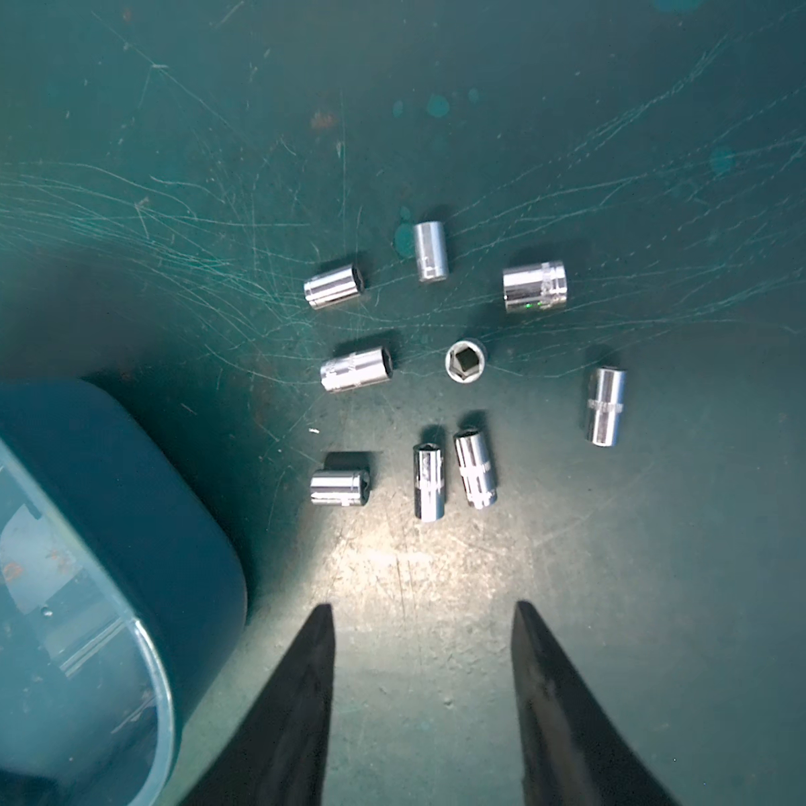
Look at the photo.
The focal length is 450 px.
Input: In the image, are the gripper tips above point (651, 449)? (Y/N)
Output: N.
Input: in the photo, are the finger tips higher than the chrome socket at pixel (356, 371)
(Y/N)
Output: N.
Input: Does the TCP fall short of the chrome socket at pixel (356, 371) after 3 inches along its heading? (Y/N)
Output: Y
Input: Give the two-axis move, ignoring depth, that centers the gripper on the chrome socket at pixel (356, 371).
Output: Slide 1.0 inches to the left and 0.7 inches up.
